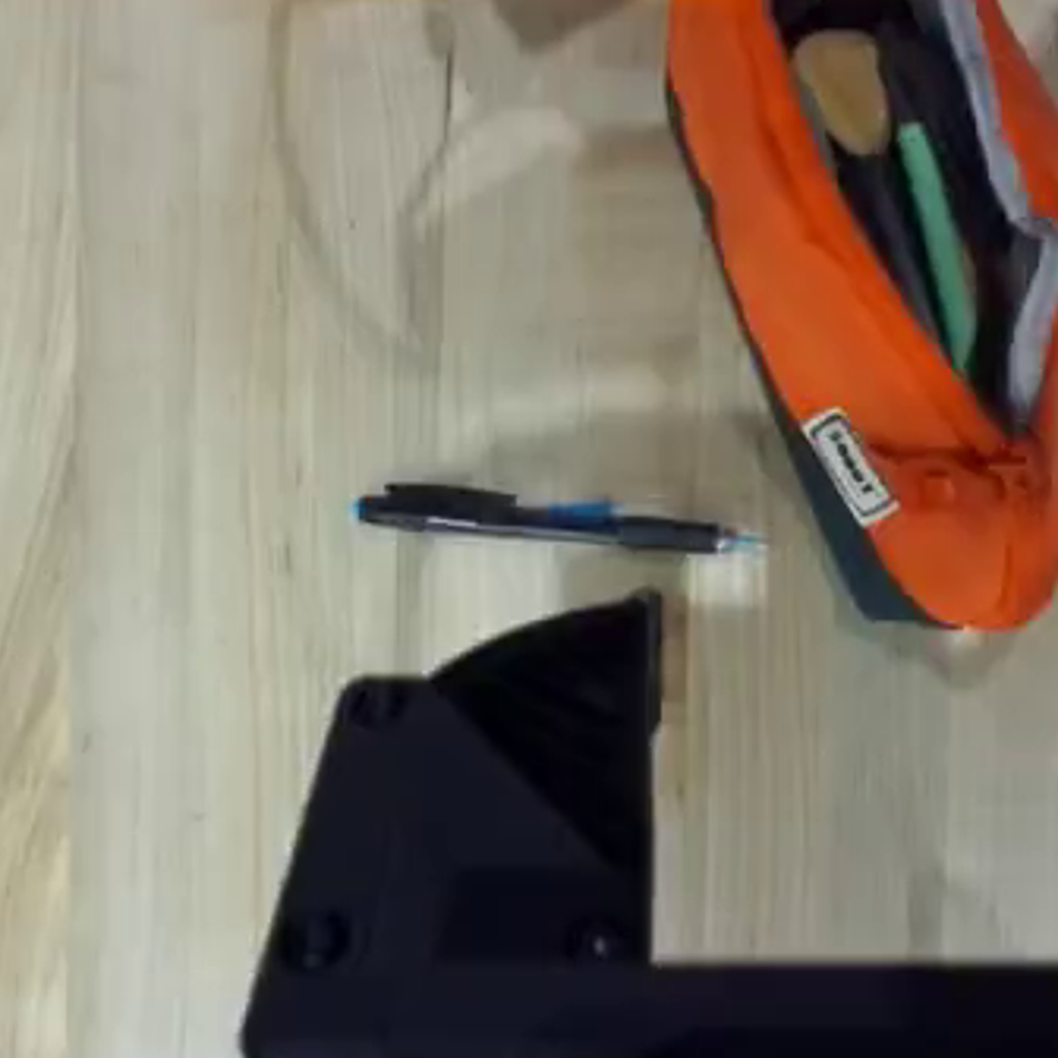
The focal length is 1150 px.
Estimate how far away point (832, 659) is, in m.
0.40
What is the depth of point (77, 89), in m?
0.42
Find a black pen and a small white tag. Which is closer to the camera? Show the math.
Black pen: at (417, 508), depth: about 40.2 cm
Small white tag: at (832, 436), depth: about 35.3 cm
Depths: 35.3 < 40.2
Answer: small white tag
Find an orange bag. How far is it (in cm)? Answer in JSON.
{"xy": [936, 448], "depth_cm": 31.5}
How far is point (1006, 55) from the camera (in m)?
0.31
